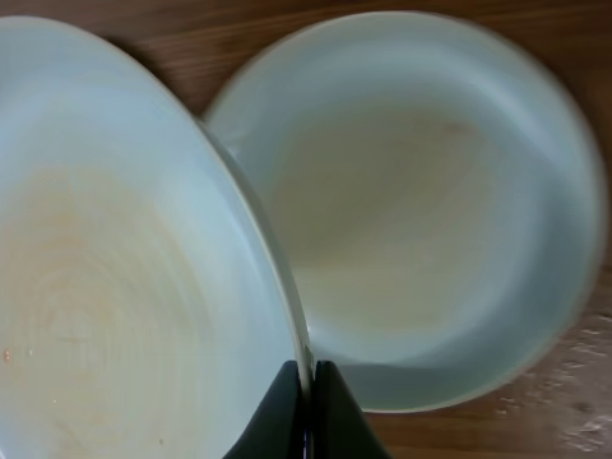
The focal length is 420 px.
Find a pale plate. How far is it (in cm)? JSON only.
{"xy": [407, 139], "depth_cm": 20.0}
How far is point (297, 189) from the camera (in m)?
0.212
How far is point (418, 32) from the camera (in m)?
0.188
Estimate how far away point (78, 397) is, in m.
0.137
